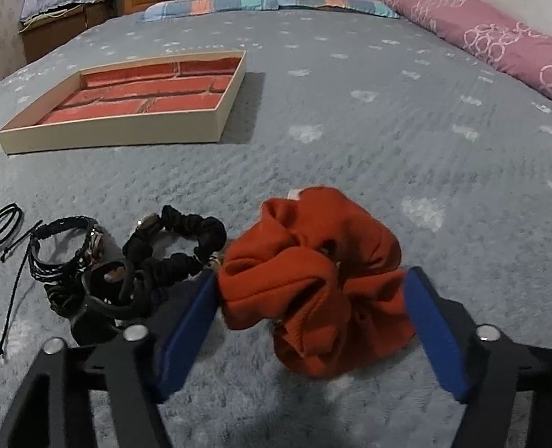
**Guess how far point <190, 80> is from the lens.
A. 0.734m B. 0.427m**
B. 0.427m

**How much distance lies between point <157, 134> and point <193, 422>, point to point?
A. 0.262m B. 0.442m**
A. 0.262m

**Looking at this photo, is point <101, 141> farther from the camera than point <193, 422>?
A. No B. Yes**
B. Yes

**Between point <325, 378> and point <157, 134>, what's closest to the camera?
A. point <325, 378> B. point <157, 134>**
A. point <325, 378>

